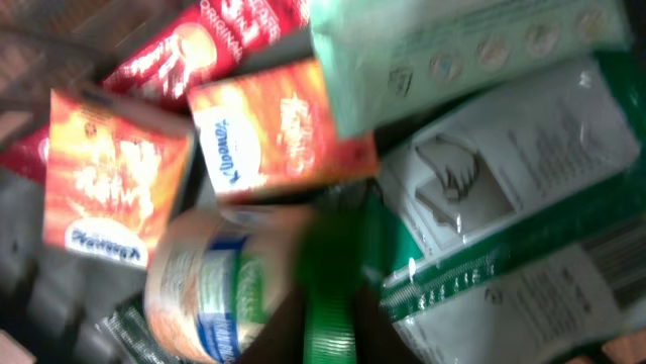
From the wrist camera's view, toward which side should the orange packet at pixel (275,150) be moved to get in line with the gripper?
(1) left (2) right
(2) right

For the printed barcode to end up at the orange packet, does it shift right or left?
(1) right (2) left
(2) left

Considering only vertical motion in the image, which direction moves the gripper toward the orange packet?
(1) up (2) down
(1) up

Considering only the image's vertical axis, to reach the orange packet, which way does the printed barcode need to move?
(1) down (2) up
(2) up

